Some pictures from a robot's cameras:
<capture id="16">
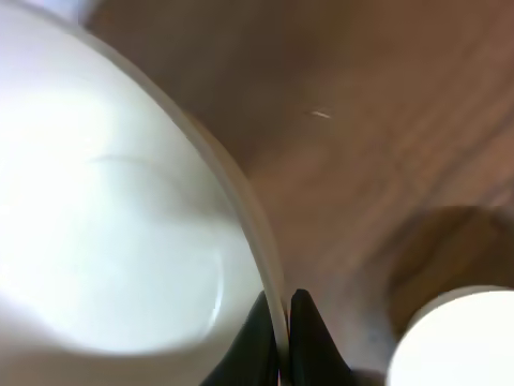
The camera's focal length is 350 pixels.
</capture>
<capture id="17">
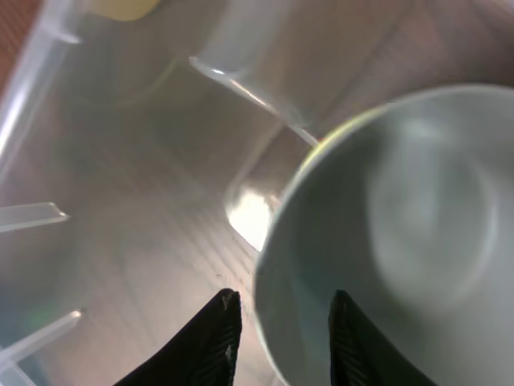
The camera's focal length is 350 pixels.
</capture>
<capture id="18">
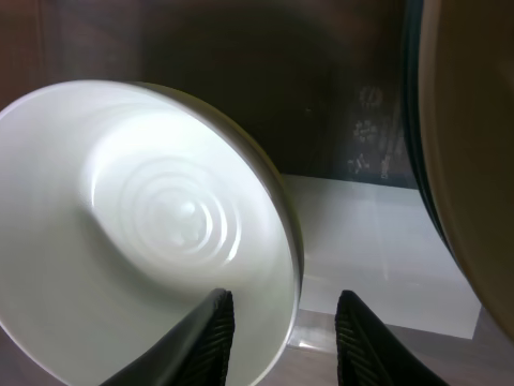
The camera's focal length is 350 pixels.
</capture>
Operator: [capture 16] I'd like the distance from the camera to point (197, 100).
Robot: 10.5 inches from the camera.
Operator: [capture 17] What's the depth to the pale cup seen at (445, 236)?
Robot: Roughly 6.2 inches.
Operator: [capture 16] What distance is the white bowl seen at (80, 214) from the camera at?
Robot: Looks like 5.6 inches.
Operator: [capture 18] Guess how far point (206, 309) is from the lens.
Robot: That's 3.4 inches.
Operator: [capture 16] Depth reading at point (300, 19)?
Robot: 9.3 inches.
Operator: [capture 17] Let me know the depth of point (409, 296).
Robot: Point (409, 296) sits about 6.4 inches away.
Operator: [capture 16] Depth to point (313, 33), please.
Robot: It's roughly 9.2 inches from the lens.
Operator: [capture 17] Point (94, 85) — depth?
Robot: 9.4 inches from the camera.
